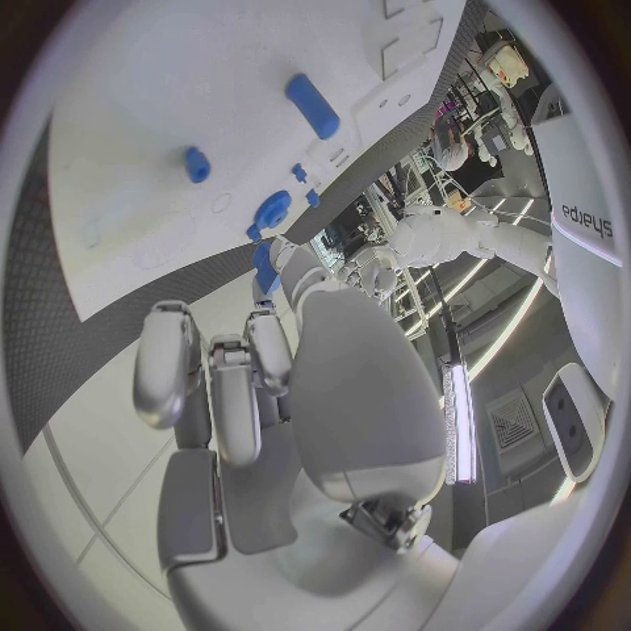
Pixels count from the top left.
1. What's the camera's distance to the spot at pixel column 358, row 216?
179 cm
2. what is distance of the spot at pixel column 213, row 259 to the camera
26 cm
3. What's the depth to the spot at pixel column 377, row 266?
31 cm
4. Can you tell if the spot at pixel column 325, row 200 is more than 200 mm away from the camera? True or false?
True
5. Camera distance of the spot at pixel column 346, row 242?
202 cm
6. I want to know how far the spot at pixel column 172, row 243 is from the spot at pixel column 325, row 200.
38 cm
